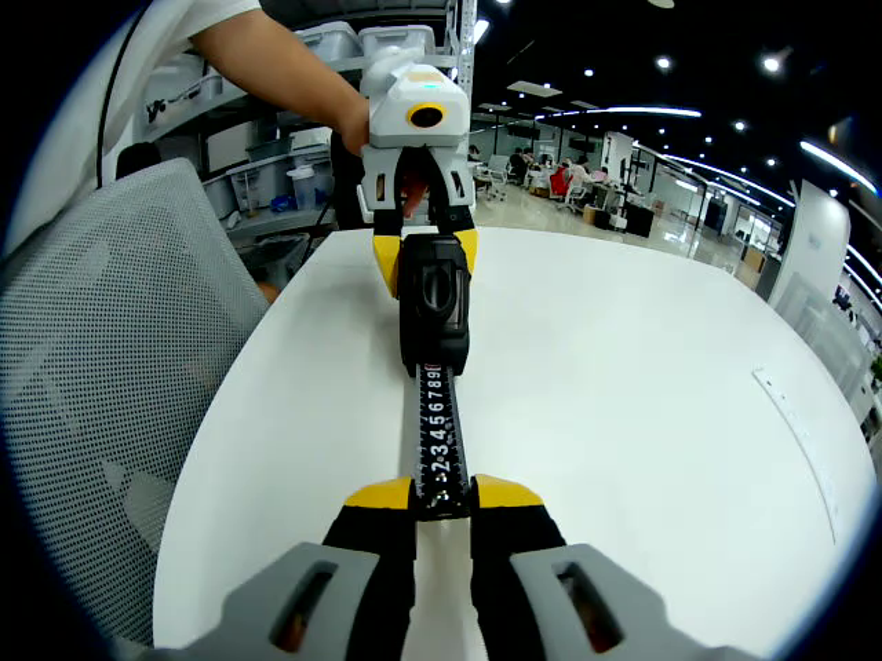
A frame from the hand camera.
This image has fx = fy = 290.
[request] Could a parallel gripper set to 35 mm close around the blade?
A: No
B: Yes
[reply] B
